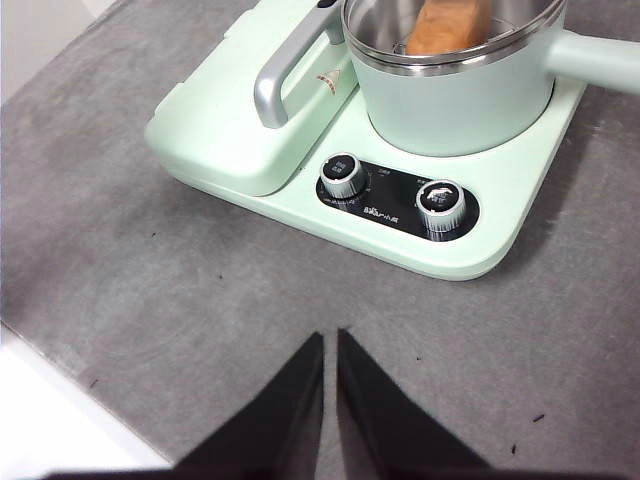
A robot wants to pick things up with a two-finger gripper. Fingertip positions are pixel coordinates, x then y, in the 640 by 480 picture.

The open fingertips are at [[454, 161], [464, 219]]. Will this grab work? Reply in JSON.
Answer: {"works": false, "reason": "slips"}

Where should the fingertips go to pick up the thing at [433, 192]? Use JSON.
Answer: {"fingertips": [[404, 215], [480, 203]]}

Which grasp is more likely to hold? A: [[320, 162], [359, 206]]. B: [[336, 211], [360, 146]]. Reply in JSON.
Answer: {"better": "A", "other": "blocked"}

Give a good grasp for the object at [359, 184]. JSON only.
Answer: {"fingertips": [[331, 151], [359, 212]]}

